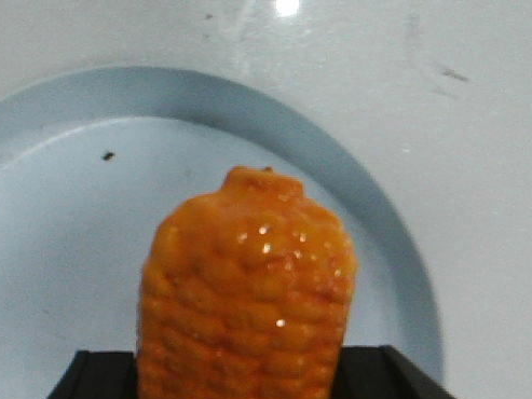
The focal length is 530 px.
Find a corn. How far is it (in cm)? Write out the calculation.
Pixel: (247, 283)
Opposite edges: (139, 339), (339, 349)
Span in pixels = sqrt((339 - 139)^2 + (349 - 339)^2) = 200 px
Real span ≈ 4.0 cm
Distance = focal length * real span / span in pixels = 530 * 4.0 / 200 = 10.6 cm
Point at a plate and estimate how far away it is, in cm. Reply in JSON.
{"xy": [22, 226], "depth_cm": 18.2}
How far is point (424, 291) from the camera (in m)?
0.175
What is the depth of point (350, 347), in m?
0.113
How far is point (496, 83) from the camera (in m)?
0.200
